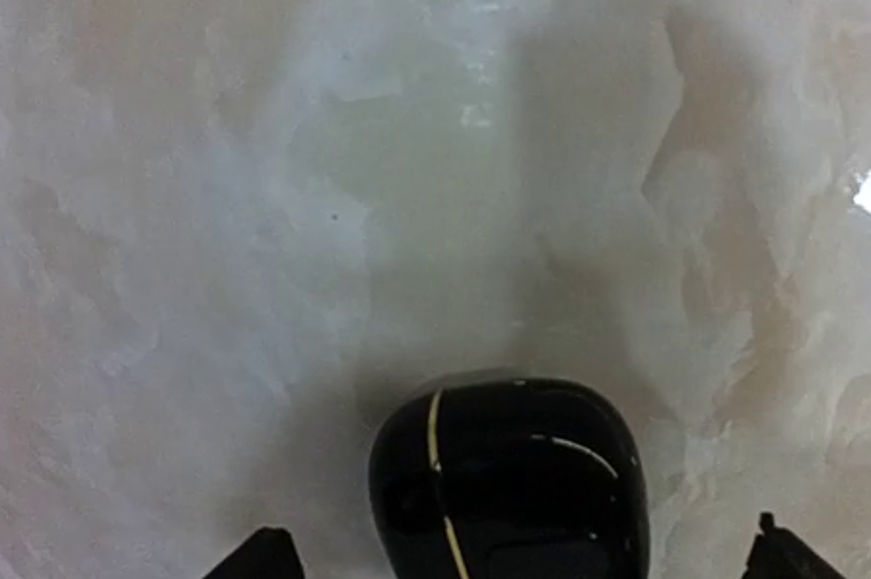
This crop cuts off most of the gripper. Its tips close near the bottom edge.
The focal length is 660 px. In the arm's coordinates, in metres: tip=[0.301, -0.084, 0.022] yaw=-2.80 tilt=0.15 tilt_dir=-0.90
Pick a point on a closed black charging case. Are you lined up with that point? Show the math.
Closed black charging case: pixel (510, 508)
Going straight down, the gripper lands at: (522, 559)
Gap right in the picture ≈ -0.002 m
Gap up in the picture ≈ 0.010 m
Picture right, in the arm's axes = (cos(yaw), sin(yaw)) = (cos(-2.80), sin(-2.80)) = (-0.942, -0.335)
Picture up, in the arm's axes = (-sin(yaw), cos(yaw)) = (0.335, -0.942)
Move = gap right × picture right + gap up × picture up = -0.002 × (-0.942, -0.335) + 0.010 × (0.335, -0.942) = (0.005, -0.009) m
New position = tip + move = (0.301, -0.084) + (0.005, -0.009) = (0.306, -0.093) m
Distance to move = √(0.005² + (-0.009)²) = 0.010 m
Lined up (within 0.02 m)? 0.010 < 0.02, so yes
